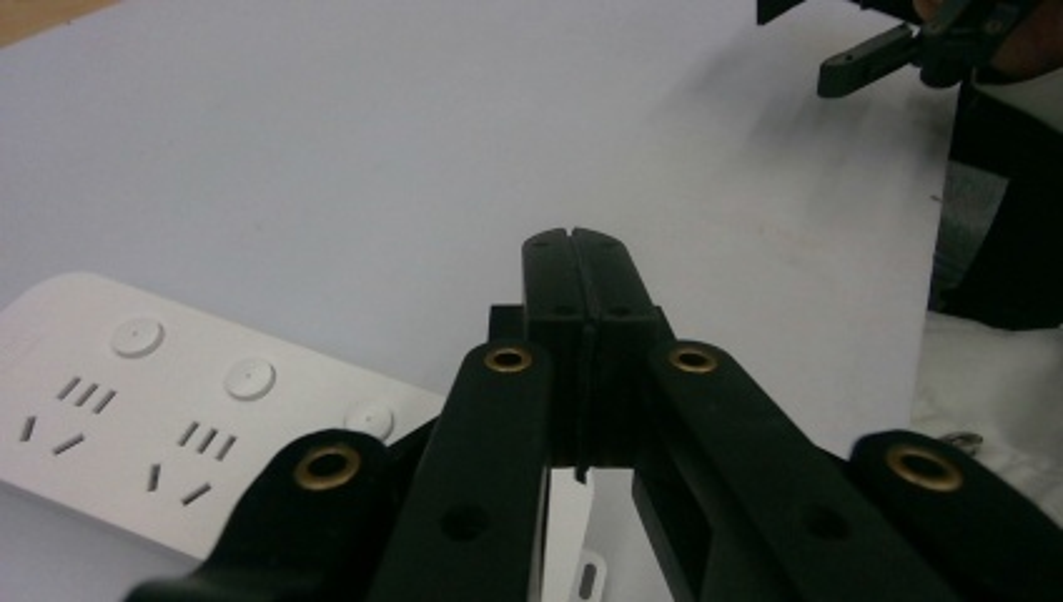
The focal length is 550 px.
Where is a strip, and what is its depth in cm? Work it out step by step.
Pixel: (139, 402)
Edge pixels: (157, 541), (233, 325)
Size in pixels = √((233 − 157)² + (541 − 325)²) = 229 px
Actual size ≈ 6.9 cm
Distance from the camera = focal length × actual size ÷ size in pixels = 550 × 6.9 ÷ 229 = 16.6 cm
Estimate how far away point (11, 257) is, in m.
0.228
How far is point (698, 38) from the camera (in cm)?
40.0
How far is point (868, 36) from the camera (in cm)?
43.0
